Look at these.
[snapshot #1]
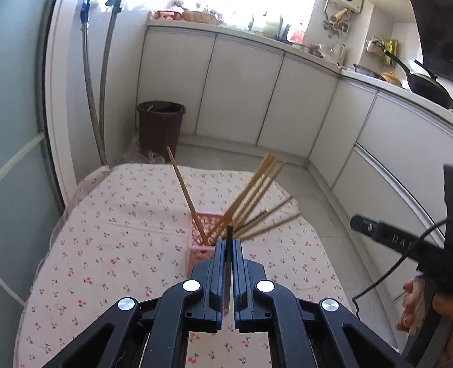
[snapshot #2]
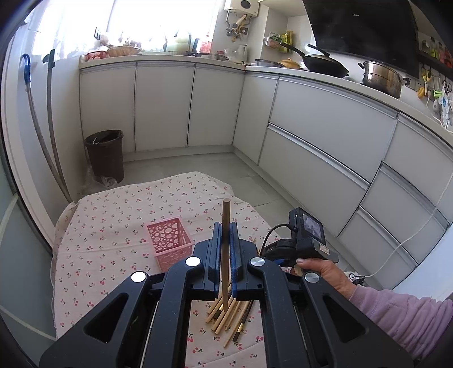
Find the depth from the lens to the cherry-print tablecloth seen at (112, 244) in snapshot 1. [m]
0.343 m

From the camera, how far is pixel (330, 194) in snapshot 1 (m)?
1.151 m

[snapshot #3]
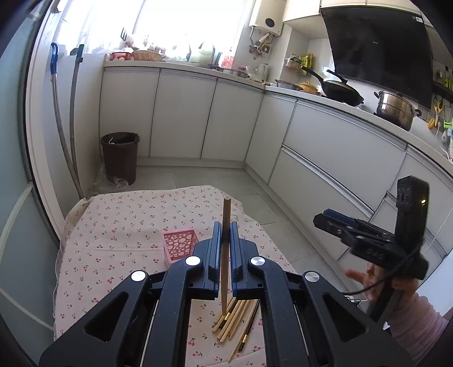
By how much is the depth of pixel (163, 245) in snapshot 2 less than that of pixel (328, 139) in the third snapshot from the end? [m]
0.829 m

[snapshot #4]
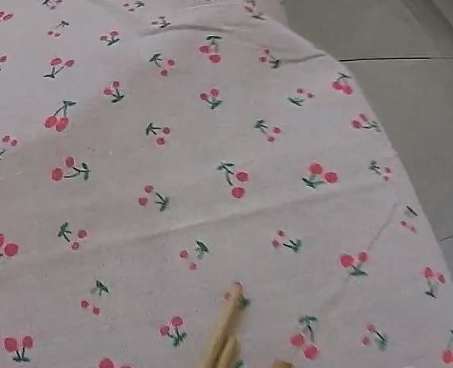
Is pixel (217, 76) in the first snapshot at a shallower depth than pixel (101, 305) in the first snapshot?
nope

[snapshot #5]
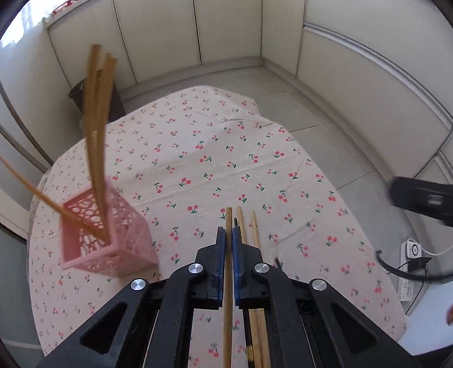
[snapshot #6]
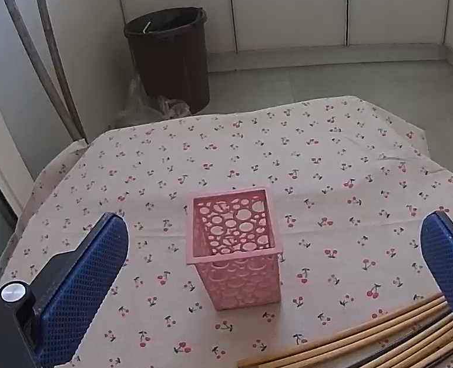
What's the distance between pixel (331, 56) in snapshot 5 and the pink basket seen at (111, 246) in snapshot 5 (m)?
0.855 m

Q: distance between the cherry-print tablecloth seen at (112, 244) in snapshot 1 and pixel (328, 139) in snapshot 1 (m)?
1.272 m

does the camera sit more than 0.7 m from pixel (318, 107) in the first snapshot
yep

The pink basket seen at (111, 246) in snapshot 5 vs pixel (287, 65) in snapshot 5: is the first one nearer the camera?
yep

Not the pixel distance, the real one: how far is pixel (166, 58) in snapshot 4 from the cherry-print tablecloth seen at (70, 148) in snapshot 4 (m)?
0.068 m

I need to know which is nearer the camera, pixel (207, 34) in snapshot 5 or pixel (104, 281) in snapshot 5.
pixel (104, 281) in snapshot 5

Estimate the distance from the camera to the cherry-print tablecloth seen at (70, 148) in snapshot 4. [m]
0.178 m

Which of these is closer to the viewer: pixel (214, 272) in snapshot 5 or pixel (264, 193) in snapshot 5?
pixel (214, 272) in snapshot 5

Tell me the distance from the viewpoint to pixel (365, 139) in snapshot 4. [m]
0.206 m

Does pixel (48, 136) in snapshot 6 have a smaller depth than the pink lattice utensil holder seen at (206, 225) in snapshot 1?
nope

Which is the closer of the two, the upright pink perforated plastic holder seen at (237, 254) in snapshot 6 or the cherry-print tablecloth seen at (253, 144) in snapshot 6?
the upright pink perforated plastic holder

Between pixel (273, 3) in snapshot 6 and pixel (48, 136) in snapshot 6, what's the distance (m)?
0.829 m

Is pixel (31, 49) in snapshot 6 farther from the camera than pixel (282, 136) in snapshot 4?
yep

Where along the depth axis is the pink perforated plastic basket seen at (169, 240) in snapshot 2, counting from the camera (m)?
0.361 m

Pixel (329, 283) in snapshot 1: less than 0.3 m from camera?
nope

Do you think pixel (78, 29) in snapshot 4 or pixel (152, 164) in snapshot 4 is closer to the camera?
pixel (152, 164) in snapshot 4

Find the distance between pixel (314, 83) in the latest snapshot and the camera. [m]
1.183 m

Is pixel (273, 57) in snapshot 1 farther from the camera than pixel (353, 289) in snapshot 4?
yep

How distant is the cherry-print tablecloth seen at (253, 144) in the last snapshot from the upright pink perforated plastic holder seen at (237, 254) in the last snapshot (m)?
0.279 m

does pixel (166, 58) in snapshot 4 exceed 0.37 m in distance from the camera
nope

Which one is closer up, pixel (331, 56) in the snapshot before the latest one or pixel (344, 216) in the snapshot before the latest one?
pixel (344, 216) in the snapshot before the latest one

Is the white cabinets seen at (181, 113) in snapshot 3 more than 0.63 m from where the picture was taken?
yep

